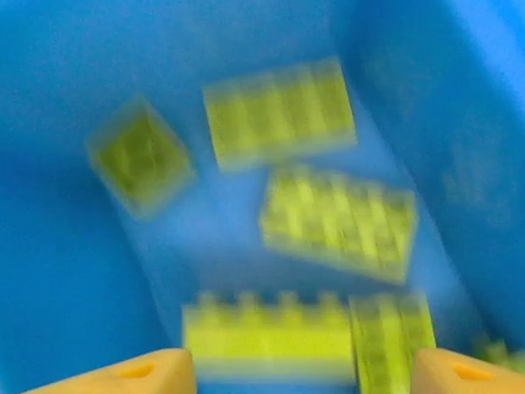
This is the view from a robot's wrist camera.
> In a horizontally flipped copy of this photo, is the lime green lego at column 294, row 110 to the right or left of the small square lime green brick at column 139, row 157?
left
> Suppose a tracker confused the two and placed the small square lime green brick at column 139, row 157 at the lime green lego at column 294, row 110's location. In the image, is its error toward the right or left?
right
